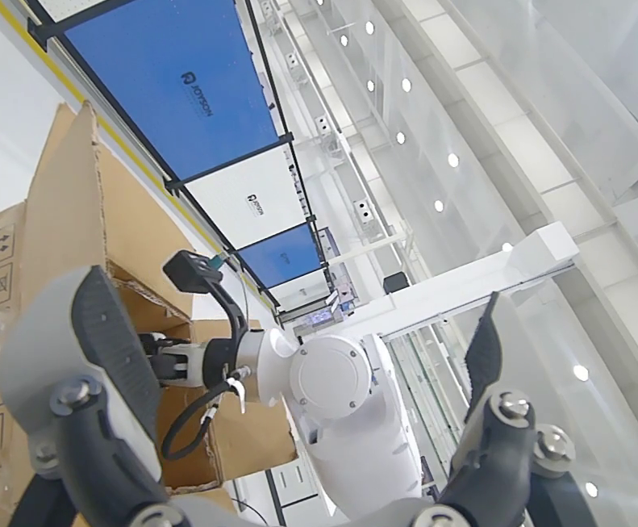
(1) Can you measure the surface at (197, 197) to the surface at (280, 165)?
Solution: Roughly 831 mm in a straight line.
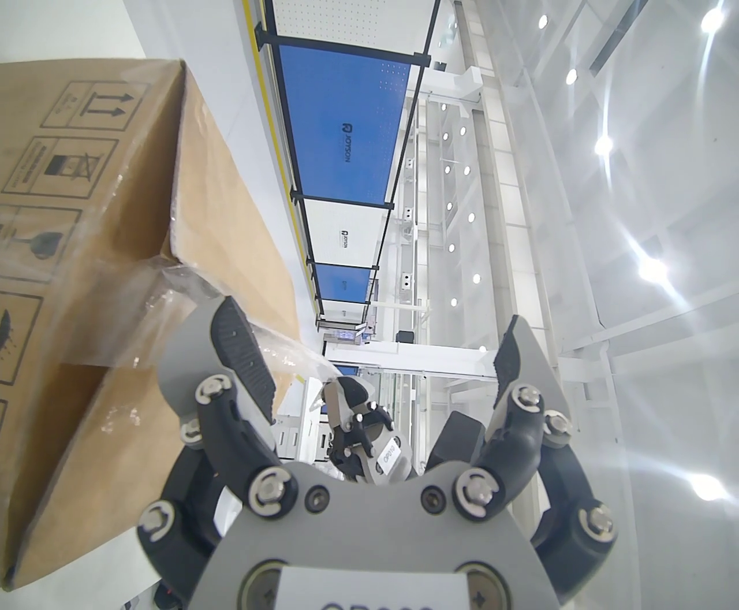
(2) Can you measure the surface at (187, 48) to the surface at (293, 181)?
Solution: Roughly 1839 mm in a straight line.
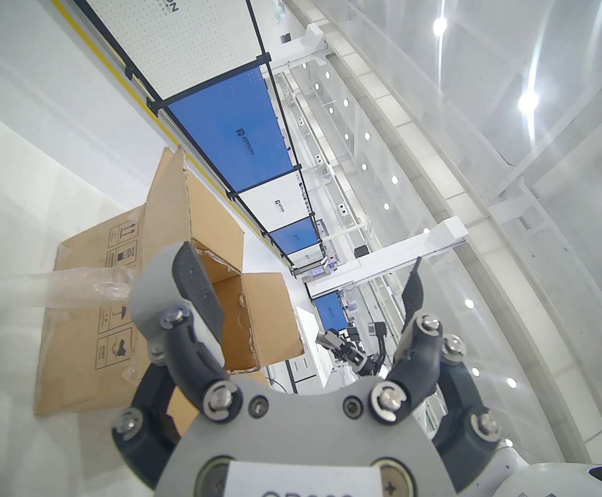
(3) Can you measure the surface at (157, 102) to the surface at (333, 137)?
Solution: Roughly 8903 mm in a straight line.
